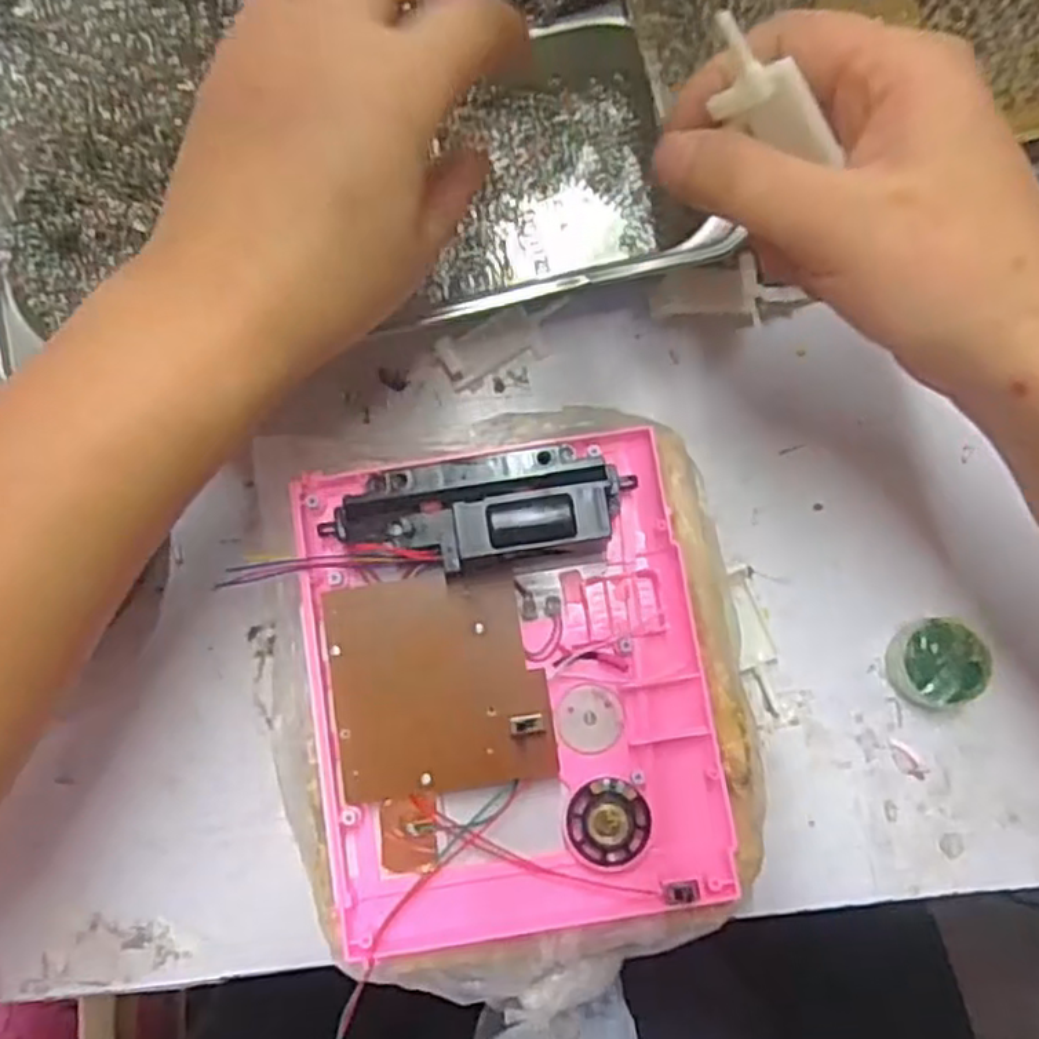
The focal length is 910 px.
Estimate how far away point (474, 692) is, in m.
0.285
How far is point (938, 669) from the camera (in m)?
0.333
